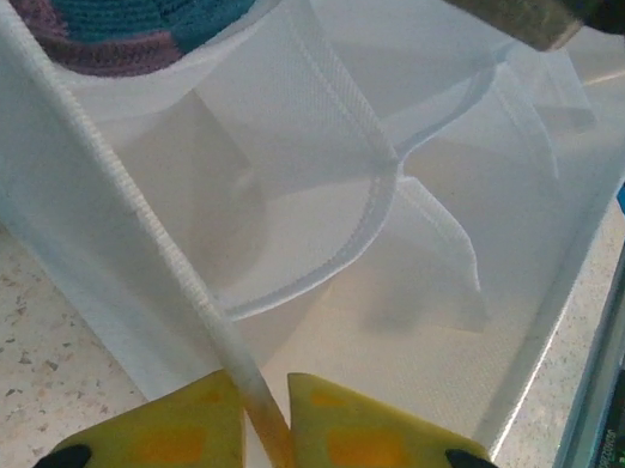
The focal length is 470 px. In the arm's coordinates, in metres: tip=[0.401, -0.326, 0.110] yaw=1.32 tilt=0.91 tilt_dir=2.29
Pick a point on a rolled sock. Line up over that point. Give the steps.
Rolled sock: at (116, 1)
Going straight down, the gripper lands at: (116, 372)
Gap right in the picture ≈ -0.041 m
Gap up in the picture ≈ 0.061 m
Picture right, in the arm's axes = (cos(yaw), sin(yaw)) = (cos(1.32), sin(1.32)) = (0.248, 0.969)
Picture up, in the arm's axes = (-sin(yaw), cos(yaw)) = (-0.969, 0.248)
Move = gap right × picture right + gap up × picture up = -0.041 × (0.248, 0.969) + 0.061 × (-0.969, 0.248) = (-0.069, -0.025) m
Target = tip + move = (0.401, -0.326) + (-0.069, -0.025) = (0.332, -0.351) m
Length of the move = √((-0.069)² + (-0.025)²) = 0.073 m
Lined up before the move (within 0.02 m)? 0.073 ≥ 0.02, so no
